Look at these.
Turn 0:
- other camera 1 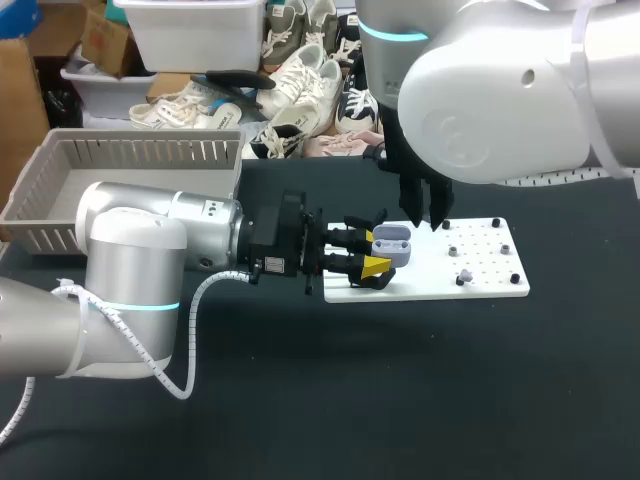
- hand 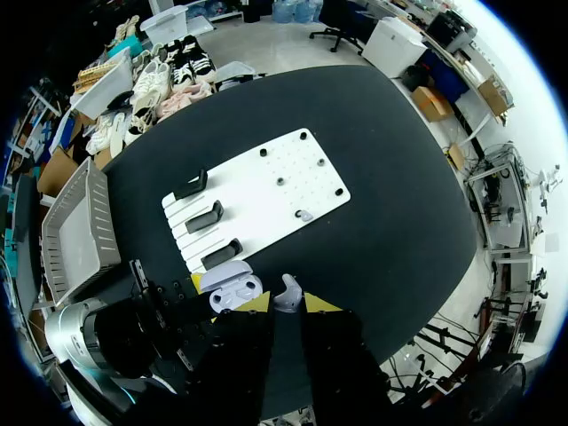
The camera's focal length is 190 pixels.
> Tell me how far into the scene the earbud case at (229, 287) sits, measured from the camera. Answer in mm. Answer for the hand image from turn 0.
approx. 150mm
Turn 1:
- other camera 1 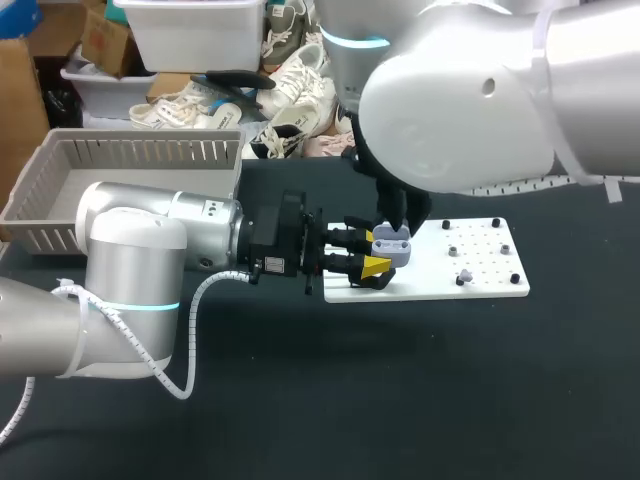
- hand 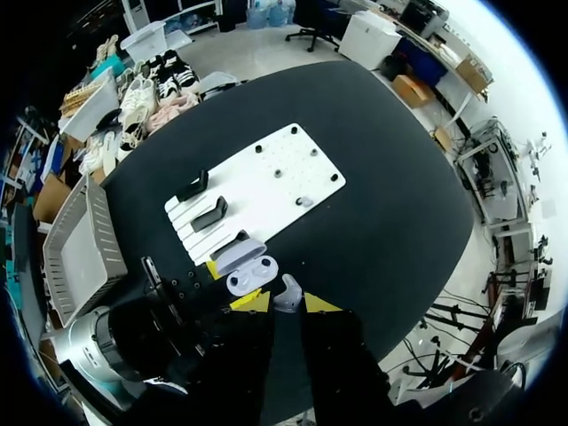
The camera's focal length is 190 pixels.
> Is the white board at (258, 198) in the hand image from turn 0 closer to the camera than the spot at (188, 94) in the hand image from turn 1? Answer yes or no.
yes
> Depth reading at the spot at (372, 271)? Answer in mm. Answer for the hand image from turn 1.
approx. 314mm
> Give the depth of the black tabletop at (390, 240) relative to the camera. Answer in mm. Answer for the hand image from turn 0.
approx. 320mm
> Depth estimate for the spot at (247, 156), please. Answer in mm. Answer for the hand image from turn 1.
approx. 315mm
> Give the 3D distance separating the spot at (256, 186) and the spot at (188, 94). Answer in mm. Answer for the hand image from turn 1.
approx. 578mm
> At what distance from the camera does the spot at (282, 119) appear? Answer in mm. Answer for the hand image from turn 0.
approx. 328mm
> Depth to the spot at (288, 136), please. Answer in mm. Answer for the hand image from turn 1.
approx. 330mm
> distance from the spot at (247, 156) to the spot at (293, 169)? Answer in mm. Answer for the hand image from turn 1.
approx. 86mm
